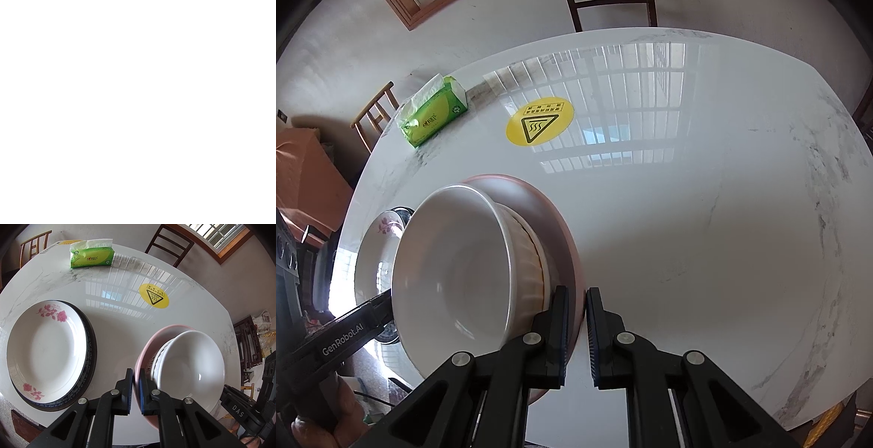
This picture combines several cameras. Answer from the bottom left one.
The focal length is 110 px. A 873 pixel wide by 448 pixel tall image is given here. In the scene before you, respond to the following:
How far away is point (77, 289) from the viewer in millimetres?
206

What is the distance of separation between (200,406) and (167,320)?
241 mm

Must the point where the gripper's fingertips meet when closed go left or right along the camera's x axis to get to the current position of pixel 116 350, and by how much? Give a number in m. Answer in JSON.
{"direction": "left", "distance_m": 0.037}

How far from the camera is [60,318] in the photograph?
152 millimetres

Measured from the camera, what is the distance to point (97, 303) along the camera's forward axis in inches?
8.39

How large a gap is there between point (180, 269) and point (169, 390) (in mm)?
1242

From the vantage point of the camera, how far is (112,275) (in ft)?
0.847

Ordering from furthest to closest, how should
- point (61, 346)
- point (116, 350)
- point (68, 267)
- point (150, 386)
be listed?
point (68, 267) > point (116, 350) > point (61, 346) > point (150, 386)

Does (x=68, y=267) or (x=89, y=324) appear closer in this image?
(x=89, y=324)

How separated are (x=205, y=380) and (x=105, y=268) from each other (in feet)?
1.251

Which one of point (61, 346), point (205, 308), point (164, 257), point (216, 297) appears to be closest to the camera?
point (61, 346)

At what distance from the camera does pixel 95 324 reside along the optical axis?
0.197 metres

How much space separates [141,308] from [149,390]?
0.686 feet

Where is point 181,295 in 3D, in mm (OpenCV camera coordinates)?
(175, -182, 346)

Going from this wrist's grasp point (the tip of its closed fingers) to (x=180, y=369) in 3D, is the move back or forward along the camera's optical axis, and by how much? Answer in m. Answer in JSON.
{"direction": "forward", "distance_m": 0.025}

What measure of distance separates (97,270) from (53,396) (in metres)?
0.328

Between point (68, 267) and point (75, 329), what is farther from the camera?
point (68, 267)

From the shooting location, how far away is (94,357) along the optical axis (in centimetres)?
15.2

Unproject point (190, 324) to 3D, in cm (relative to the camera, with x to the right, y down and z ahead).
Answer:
(17.3, -5.9, 30.3)

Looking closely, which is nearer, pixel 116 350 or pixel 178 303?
pixel 116 350

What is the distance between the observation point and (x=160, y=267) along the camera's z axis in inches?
14.82

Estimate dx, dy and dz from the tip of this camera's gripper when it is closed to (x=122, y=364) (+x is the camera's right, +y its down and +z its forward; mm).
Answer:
(-26, 5, 61)

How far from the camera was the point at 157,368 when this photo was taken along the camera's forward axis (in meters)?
0.101

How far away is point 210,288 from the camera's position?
101.5 cm

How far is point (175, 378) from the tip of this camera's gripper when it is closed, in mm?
69

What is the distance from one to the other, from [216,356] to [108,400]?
153 millimetres

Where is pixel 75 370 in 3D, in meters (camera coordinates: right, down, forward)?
(-0.087, 0.040, 0.130)
